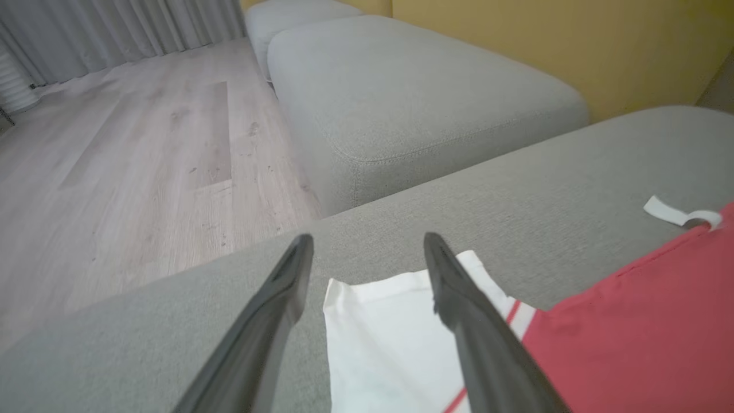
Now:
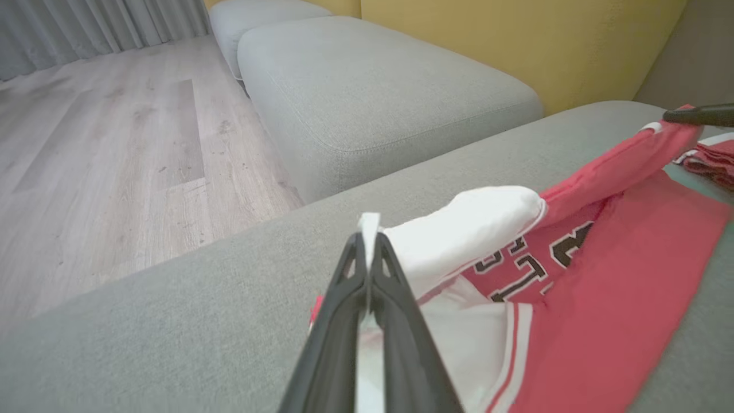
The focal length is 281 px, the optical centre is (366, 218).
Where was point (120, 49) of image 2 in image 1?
[164, 52]
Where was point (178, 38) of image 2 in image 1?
[217, 41]
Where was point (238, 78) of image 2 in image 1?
[269, 80]
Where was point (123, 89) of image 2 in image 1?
[163, 91]
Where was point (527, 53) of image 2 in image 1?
[572, 51]
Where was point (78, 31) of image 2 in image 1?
[126, 35]
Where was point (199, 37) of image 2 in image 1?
[236, 40]
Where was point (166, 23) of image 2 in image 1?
[206, 26]
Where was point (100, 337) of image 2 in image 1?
[86, 363]
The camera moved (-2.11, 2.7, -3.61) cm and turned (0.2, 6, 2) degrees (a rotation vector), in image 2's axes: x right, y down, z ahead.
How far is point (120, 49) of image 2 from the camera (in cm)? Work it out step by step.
In image 1: (164, 52)
Lens distortion: too large to triangulate
Depth by eye ≈ 246.4 cm
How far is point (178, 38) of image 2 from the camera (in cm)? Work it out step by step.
In image 1: (217, 41)
Lens distortion: small
With the camera's turn undone = (217, 41) rotated by (-0.2, -6, -2) degrees = (171, 37)
Disparity in x = 171 − 178 = -7 px, too small to triangulate
Depth by eye ≈ 262.2 cm
